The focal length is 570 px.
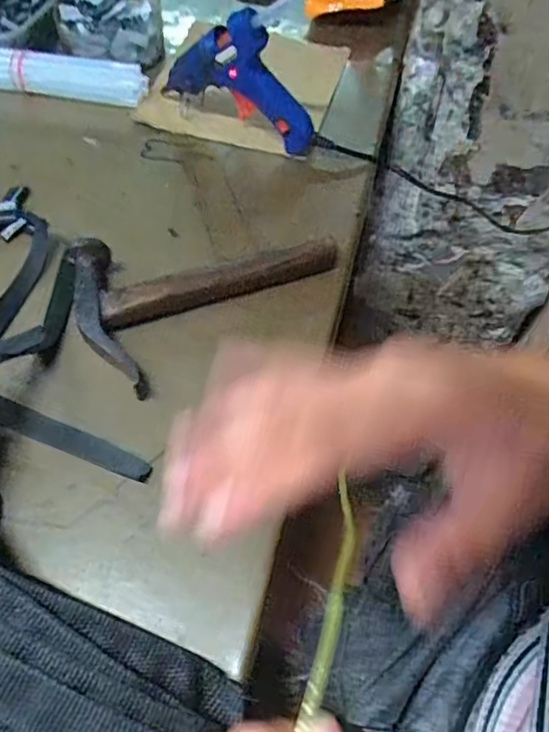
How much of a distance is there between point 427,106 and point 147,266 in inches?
12.39

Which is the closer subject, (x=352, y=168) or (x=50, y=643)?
(x=50, y=643)

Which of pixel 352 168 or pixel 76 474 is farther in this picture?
pixel 352 168

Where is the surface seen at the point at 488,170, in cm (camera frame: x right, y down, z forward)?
(18.3, -16.7, 52.6)

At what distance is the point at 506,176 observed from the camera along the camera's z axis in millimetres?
527

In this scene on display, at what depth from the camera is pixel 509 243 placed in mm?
586

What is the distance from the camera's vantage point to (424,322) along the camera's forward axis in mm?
709

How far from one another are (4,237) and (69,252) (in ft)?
0.256

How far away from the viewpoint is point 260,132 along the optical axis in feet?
1.664

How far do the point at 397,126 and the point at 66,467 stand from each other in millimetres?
463

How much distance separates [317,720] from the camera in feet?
0.509

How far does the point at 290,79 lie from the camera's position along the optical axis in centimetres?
63.6

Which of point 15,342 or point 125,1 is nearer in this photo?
point 15,342

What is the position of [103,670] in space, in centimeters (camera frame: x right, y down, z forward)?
(-7.3, 13.0, 23.2)

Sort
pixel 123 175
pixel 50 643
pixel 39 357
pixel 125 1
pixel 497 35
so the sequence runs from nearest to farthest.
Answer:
pixel 50 643, pixel 39 357, pixel 497 35, pixel 123 175, pixel 125 1

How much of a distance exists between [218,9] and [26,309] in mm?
473

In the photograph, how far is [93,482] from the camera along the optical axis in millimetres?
330

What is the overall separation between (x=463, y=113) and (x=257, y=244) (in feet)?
0.683

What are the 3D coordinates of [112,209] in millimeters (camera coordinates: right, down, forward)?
(-132, -125, 466)

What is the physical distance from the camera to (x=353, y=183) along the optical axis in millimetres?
472

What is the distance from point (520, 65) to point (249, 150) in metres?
0.211

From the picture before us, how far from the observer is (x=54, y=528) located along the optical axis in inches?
12.44

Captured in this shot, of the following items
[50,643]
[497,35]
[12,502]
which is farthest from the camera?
[497,35]
